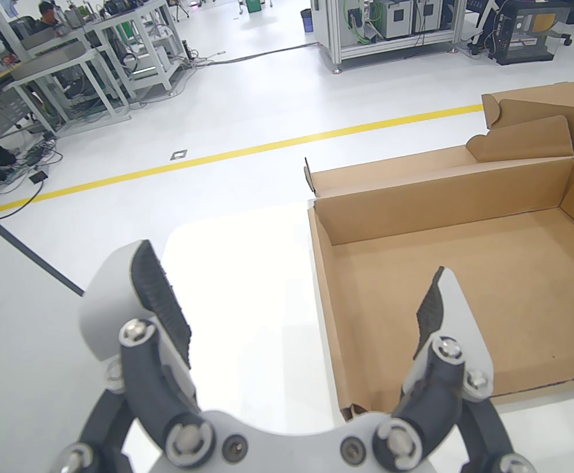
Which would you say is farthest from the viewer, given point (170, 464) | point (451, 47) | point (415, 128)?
point (451, 47)

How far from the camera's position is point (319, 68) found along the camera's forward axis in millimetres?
2938

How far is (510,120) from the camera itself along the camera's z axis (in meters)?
0.423

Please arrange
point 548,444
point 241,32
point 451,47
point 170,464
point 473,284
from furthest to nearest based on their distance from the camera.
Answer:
point 241,32
point 451,47
point 473,284
point 548,444
point 170,464

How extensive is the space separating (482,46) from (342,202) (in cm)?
325.1

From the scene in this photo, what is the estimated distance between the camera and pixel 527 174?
0.309m

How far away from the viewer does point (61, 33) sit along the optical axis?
2907 mm

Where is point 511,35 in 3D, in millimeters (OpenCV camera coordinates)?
(1812, -1641, 2138)

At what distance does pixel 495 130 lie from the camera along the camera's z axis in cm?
44.8

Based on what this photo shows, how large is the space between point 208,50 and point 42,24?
2038 millimetres

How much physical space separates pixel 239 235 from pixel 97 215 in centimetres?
191.8

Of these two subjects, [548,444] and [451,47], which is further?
[451,47]

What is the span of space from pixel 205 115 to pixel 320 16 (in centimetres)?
142.9

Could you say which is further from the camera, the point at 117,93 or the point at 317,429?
the point at 117,93

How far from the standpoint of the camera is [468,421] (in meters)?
0.071

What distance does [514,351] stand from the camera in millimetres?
227

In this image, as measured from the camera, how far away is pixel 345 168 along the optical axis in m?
0.573

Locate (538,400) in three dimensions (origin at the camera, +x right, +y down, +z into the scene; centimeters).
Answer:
(20.7, 13.4, 20.1)

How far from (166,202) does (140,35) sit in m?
2.249

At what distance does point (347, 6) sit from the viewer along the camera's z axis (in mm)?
2458

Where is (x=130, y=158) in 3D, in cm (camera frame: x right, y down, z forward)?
(-133.1, -66.6, 240.3)

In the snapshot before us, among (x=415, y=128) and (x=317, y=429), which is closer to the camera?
(x=317, y=429)

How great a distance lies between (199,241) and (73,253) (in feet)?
5.581
